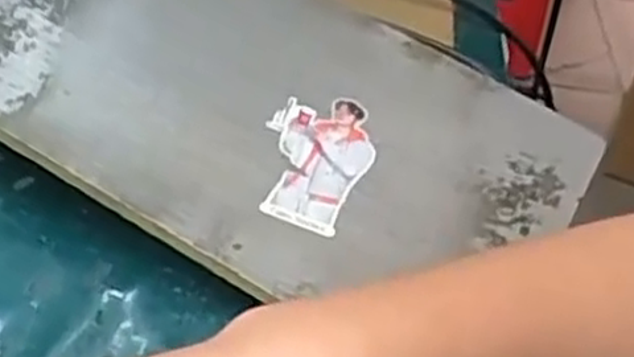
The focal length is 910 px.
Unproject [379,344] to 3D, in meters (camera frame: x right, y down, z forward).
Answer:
(0.017, 0.046, 0.252)

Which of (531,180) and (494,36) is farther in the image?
(494,36)

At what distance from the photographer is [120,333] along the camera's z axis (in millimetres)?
364

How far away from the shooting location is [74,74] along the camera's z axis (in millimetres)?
423

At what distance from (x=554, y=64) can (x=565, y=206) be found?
156.6 cm

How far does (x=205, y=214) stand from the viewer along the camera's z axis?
385 millimetres

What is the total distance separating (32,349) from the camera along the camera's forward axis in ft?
1.16

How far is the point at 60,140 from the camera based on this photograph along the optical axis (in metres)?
0.39

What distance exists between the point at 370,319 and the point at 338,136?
0.19 m

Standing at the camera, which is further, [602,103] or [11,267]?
[602,103]

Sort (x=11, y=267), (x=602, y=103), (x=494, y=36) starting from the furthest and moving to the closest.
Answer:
(x=602, y=103) > (x=494, y=36) > (x=11, y=267)

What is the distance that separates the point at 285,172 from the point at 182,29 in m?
0.10

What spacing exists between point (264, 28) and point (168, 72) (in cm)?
6.0

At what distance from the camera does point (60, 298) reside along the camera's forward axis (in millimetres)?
374

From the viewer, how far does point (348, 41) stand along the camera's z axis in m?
0.49

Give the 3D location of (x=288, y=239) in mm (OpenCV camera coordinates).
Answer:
(-12, 26, 388)

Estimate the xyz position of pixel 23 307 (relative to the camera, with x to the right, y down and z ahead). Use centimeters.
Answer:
(-12.2, 5.4, 36.8)

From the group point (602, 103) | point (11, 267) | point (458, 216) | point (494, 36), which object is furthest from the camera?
point (602, 103)

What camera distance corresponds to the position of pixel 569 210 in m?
0.44

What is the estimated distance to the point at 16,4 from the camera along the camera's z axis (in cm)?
44.8

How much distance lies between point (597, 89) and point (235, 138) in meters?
1.64

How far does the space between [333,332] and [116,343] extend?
0.457ft
